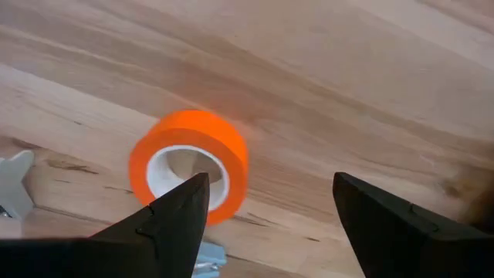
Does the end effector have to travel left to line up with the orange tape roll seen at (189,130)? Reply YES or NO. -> YES
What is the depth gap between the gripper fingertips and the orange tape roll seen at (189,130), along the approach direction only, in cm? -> 2.6
